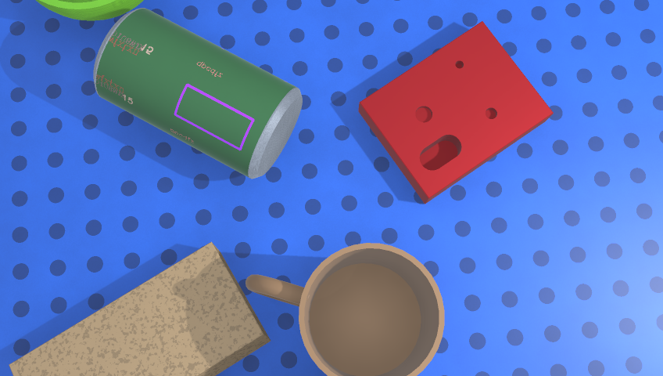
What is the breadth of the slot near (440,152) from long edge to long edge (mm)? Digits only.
16
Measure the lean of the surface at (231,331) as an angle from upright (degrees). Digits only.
77
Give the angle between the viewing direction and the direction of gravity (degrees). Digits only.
11
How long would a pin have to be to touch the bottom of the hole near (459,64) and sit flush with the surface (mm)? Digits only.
6
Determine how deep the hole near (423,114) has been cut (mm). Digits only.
3
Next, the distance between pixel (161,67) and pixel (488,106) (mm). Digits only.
214
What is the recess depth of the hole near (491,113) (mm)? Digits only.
5
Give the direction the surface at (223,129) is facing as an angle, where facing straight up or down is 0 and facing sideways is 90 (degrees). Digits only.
34
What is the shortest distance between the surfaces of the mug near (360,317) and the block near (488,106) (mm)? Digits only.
48
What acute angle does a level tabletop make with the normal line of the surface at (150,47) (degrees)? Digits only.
82
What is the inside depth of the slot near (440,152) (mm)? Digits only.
16
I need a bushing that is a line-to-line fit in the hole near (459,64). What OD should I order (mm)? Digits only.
6
